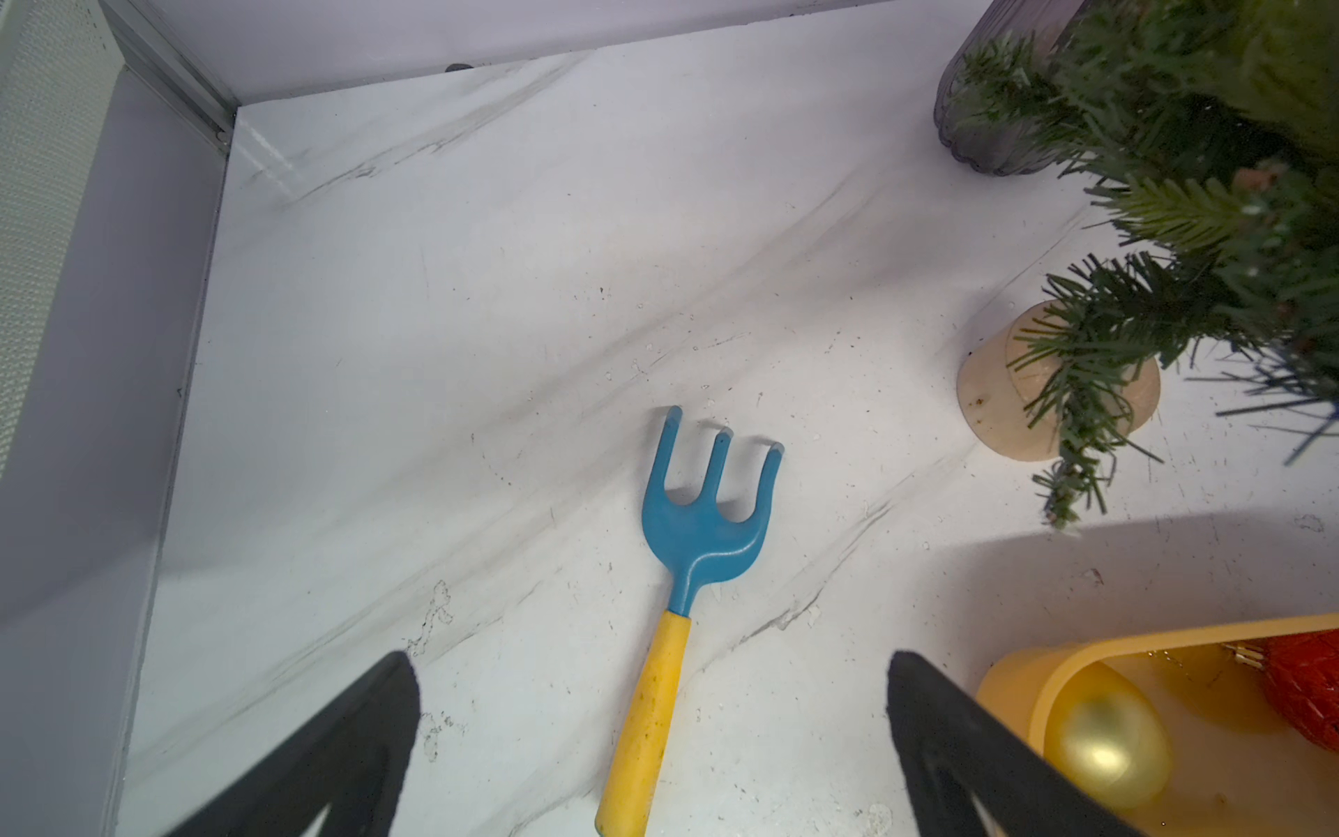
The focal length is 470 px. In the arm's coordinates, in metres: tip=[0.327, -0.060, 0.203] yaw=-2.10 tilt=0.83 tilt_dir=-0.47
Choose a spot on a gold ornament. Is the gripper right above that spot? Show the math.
Gold ornament: pixel (1109, 748)
Where the gripper would land: (679, 630)
Offset right in the image: about 0.189 m
Offset up in the image: about -0.044 m
Image right, in the arm's axes = (cos(yaw), sin(yaw)) = (cos(-2.10), sin(-2.10)) = (-0.505, -0.863)
Image up, in the arm's axes = (-sin(yaw), cos(yaw)) = (0.863, -0.505)
Move = offset right * image right + offset up * image up = 0.189 * (-0.505, -0.863) + (-0.044) * (0.863, -0.505) = (-0.133, -0.141) m
Goal = tip + move = (0.327, -0.060) + (-0.133, -0.141) = (0.194, -0.201) m
Distance to move = sqrt((-0.133)^2 + (-0.141)^2) = 0.194 m
Lined up (within 0.02 m)? 0.194 >= 0.02, so no
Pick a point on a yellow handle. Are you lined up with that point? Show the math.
Yellow handle: pixel (630, 789)
Where the gripper would land: (679, 630)
Offset right in the image: about -0.025 m
Offset up in the image: about -0.068 m
Image right, in the arm's axes = (cos(yaw), sin(yaw)) = (cos(-2.10), sin(-2.10)) = (-0.505, -0.863)
Image up, in the arm's axes = (-sin(yaw), cos(yaw)) = (0.863, -0.505)
Move = offset right * image right + offset up * image up = -0.025 * (-0.505, -0.863) + (-0.068) * (0.863, -0.505) = (-0.046, 0.056) m
Goal = tip + move = (0.327, -0.060) + (-0.046, 0.056) = (0.281, -0.004) m
Distance to move = sqrt((-0.046)^2 + 0.056^2) = 0.072 m
Lined up (within 0.02 m)? 0.072 >= 0.02, so no
